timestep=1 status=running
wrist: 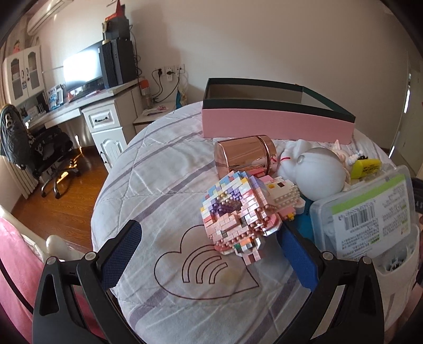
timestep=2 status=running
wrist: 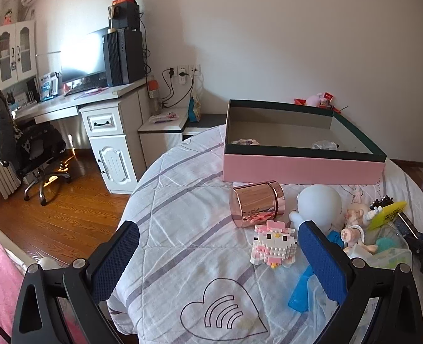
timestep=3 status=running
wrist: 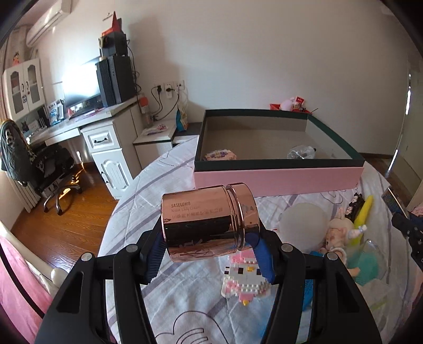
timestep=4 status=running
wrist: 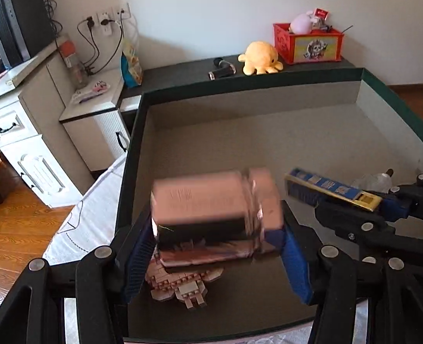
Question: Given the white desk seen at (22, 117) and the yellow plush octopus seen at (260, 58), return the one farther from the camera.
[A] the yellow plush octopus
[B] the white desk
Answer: [A] the yellow plush octopus

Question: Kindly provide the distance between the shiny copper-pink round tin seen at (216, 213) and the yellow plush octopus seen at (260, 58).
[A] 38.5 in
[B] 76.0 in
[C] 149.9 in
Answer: [A] 38.5 in

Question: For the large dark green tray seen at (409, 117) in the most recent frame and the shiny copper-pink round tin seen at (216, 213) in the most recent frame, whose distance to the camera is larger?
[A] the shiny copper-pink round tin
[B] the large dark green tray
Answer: [B] the large dark green tray

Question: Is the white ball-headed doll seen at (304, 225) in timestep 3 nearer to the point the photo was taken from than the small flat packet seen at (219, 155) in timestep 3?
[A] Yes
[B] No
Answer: [A] Yes

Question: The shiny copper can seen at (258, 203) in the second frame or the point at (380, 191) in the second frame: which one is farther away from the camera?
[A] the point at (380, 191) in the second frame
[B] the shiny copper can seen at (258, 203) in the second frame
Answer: [A] the point at (380, 191) in the second frame

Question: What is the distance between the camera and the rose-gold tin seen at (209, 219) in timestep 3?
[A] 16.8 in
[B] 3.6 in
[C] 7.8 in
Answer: [B] 3.6 in

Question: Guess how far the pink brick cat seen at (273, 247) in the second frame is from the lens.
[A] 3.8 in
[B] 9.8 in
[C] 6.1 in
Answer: [C] 6.1 in

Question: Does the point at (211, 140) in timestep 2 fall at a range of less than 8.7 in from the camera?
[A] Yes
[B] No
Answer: [B] No

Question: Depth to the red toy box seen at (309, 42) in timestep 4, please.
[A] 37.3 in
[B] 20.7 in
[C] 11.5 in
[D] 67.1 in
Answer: [A] 37.3 in

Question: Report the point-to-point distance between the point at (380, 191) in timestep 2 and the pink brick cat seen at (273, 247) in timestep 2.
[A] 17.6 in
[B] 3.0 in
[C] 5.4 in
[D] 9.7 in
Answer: [D] 9.7 in

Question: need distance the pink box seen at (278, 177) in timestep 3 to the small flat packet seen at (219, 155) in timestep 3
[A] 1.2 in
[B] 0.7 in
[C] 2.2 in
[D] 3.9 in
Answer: [D] 3.9 in

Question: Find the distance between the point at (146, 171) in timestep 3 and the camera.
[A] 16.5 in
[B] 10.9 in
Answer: [B] 10.9 in

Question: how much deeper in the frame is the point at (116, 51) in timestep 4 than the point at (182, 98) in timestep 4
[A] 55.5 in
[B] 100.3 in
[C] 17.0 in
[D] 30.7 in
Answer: [D] 30.7 in

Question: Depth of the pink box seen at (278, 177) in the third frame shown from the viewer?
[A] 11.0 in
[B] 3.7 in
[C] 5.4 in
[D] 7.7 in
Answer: [D] 7.7 in

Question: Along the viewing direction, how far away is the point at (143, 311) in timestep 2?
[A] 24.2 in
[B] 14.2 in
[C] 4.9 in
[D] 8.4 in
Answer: [C] 4.9 in

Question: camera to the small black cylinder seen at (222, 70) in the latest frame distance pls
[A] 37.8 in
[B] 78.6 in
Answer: [A] 37.8 in

